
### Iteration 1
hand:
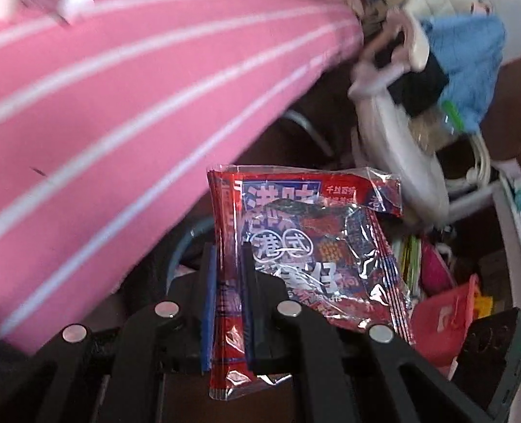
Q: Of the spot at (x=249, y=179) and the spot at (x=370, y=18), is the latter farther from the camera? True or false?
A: true
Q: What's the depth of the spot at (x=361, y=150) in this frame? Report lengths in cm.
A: Measured from the camera, the spot at (x=361, y=150) is 80.4 centimeters away.
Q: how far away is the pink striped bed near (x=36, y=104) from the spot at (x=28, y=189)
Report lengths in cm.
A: In the real scene, the spot at (x=28, y=189) and the pink striped bed near (x=36, y=104) are separated by 6.4 centimeters, point to point.

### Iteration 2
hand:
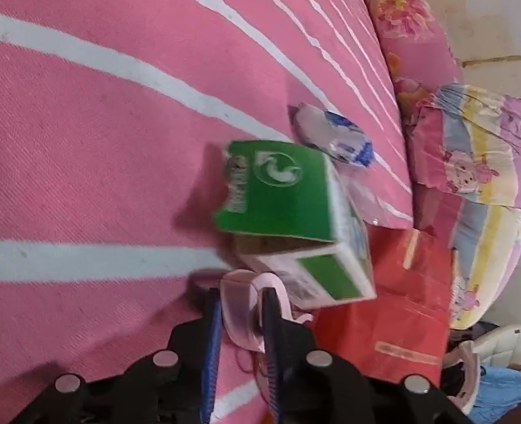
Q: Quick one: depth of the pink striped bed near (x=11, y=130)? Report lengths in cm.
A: The camera is separated from the pink striped bed near (x=11, y=130) by 6.6 centimeters.
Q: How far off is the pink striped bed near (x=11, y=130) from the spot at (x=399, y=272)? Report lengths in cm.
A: The estimated distance from the pink striped bed near (x=11, y=130) to the spot at (x=399, y=272) is 20.6 centimeters.
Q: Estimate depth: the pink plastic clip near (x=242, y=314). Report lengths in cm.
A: The distance between the lens and the pink plastic clip near (x=242, y=314) is 12.2 centimeters.

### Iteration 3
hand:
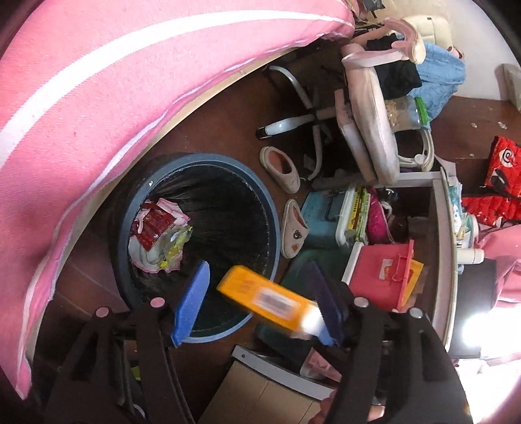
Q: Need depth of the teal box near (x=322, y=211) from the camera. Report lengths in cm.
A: The range from the camera to the teal box near (x=322, y=211) is 89.3 centimeters.
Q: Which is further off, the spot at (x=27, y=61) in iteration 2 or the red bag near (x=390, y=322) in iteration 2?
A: Ranking the spot at (x=27, y=61) in iteration 2 and the red bag near (x=390, y=322) in iteration 2 by depth, the farther comes out as the red bag near (x=390, y=322) in iteration 2.
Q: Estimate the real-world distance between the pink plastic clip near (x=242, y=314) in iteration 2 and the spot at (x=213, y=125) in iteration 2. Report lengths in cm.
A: The spot at (x=213, y=125) in iteration 2 lies at a distance from the pink plastic clip near (x=242, y=314) in iteration 2 of about 8.1 centimeters.
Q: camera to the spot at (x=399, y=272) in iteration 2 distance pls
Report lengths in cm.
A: The spot at (x=399, y=272) in iteration 2 has a depth from the camera of 18.6 centimeters.
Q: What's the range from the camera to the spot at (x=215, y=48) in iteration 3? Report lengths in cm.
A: The spot at (x=215, y=48) in iteration 3 sits 10.5 centimeters from the camera.
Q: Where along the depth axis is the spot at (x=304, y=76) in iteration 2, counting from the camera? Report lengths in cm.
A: Relative to the camera, the spot at (x=304, y=76) in iteration 2 sits at a depth of 23.6 centimeters.
